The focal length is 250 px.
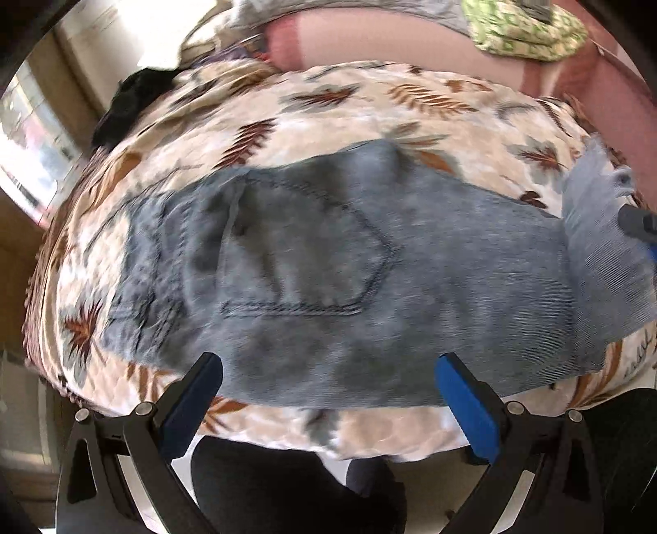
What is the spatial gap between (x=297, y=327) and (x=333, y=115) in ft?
1.04

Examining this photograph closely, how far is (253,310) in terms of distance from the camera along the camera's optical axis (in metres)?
0.16

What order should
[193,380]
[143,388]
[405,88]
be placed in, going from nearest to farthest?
[193,380], [143,388], [405,88]

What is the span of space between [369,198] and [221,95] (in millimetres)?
446

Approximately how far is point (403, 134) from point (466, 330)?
10.34 inches

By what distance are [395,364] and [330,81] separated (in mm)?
515

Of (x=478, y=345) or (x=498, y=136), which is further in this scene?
(x=498, y=136)

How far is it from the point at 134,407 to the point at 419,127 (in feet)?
1.61

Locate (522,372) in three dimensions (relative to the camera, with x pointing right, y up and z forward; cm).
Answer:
(15.4, -7.1, 14.6)

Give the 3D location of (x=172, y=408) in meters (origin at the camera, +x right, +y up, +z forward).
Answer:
(-0.051, -0.041, 0.064)

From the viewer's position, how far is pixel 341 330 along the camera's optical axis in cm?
16.8

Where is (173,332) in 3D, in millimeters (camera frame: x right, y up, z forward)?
(-113, -37, 159)

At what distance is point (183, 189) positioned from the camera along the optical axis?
7.86 inches

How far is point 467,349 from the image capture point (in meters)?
0.16

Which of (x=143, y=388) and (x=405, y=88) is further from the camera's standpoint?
(x=405, y=88)

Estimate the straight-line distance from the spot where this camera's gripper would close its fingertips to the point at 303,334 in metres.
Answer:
0.04

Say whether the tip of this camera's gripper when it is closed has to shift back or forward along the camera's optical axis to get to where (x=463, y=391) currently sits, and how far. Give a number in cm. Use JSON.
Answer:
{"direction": "back", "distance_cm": 5.3}

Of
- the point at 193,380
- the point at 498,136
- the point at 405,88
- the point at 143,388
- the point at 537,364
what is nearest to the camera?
the point at 193,380

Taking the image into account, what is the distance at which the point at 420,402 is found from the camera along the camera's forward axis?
138mm

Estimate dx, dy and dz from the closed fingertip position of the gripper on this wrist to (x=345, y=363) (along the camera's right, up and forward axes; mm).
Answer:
(11, -17, 25)

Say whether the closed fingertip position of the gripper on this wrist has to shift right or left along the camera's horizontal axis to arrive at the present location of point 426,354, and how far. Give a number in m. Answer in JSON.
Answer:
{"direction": "right", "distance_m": 0.069}

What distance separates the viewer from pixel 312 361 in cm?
15.5

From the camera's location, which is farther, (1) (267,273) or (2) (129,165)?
(2) (129,165)

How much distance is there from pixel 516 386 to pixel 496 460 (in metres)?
0.14

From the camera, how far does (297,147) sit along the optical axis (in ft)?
0.93

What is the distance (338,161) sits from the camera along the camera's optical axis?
22.8cm

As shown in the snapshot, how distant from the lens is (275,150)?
0.29 meters
